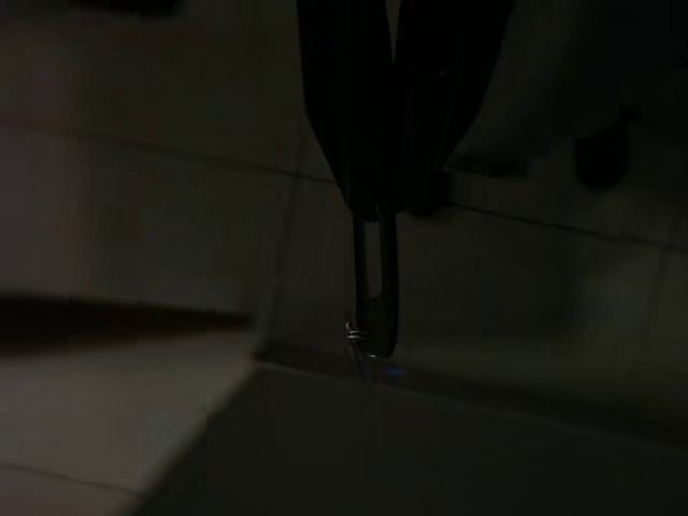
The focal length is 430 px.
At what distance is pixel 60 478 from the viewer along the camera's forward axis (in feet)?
2.67

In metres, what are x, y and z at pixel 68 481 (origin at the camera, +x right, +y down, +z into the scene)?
(-0.532, 0.415, 0.812)

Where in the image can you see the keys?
(372, 290)

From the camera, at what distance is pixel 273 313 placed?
2.260ft

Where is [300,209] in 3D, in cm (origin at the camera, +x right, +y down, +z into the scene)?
(-6.9, -8.9, 67.1)

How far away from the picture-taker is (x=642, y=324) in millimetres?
649

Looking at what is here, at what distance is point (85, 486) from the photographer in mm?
808

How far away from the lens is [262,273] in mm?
688

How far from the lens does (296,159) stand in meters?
0.67

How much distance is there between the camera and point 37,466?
819 mm

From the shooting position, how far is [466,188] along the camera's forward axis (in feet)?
2.09
